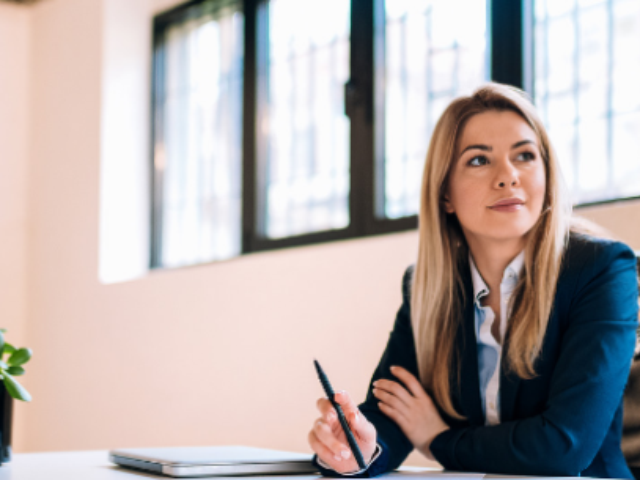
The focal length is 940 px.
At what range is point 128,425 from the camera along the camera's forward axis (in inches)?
160

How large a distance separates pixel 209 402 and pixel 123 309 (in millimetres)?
732

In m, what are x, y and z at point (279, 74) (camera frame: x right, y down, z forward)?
(-0.17, -0.68, 3.88)

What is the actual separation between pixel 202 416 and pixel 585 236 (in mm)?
2429

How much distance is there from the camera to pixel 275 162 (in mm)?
3848

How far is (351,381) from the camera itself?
3.07m

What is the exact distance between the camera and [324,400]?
4.26ft

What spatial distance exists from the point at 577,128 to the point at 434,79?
0.65 metres

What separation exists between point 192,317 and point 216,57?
3.90 feet

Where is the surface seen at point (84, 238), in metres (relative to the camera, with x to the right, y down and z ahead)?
(-1.09, -0.01, 4.40)

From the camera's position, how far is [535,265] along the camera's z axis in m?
1.54

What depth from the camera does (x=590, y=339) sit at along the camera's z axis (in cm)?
138

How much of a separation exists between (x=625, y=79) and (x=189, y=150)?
2.22m

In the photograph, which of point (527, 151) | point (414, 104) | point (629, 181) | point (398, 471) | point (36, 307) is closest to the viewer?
point (398, 471)

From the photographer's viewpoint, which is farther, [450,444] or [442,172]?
[442,172]

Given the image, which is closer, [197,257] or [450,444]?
[450,444]

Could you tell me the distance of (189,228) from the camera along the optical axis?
4253 mm

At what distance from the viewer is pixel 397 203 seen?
3.30 metres

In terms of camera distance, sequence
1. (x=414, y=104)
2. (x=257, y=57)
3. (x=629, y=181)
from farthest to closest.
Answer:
(x=257, y=57)
(x=414, y=104)
(x=629, y=181)

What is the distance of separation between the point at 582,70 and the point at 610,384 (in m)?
1.61

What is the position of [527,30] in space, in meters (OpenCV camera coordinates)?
(0.65, -0.65, 2.88)

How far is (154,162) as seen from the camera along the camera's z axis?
4.45 m

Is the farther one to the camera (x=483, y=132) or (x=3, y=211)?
(x=3, y=211)
